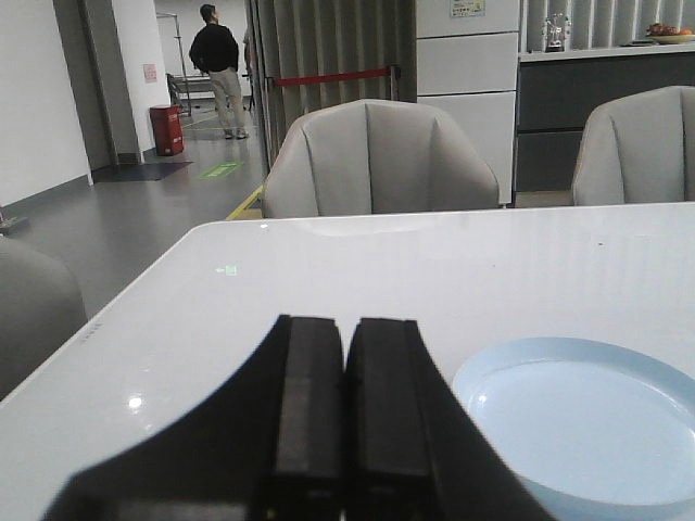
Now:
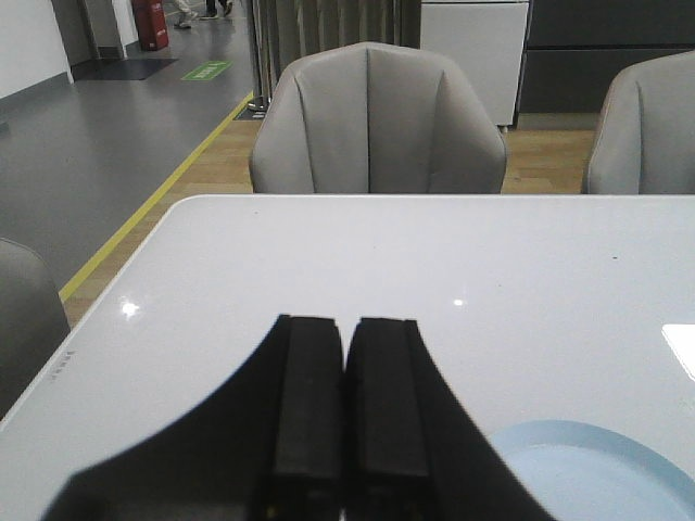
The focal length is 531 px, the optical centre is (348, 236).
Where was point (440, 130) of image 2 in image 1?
[436, 169]
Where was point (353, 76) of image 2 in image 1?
[354, 127]
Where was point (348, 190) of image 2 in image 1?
hidden
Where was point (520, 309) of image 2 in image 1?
[514, 281]
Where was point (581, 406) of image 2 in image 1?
[573, 339]
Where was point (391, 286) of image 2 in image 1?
[394, 271]
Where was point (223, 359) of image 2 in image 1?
[238, 324]
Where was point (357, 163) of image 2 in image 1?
[361, 204]
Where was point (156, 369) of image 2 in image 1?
[177, 333]
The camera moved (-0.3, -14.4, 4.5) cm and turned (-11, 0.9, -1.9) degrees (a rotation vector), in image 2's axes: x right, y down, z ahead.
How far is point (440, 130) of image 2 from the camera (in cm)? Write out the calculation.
In image 1: (436, 169)
Lens distortion: small
With the camera's turn undone = (436, 169) rotated by (11, -0.9, 1.9) degrees = (435, 65)
Shift in y = 65 - 130 = -65 px
Pixels from centre = 65 - 236 = -171 px
Depth = (focal length · move down - pixels from centre · move ahead) / shift = (531 · (-14.4) - (-171) · 4.5) / (-65) = (-7646.4 - (-769.5)) / (-65) = -6876.9 / (-65) = 105.8 cm
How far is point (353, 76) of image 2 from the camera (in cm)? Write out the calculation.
In image 1: (354, 127)
Lens distortion: small
With the camera's turn undone = (354, 127) rotated by (11, -0.9, 1.9) degrees = (351, 15)
Shift in y = 15 - 76 = -61 px
Pixels from centre = 15 - 236 = -221 px
Depth = (focal length · move down - pixels from centre · move ahead) / shift = (531 · (-14.4) - (-221) · 4.5) / (-61) = (-7646.4 - (-994.5)) / (-61) = -6651.9 / (-61) = 109.0 cm
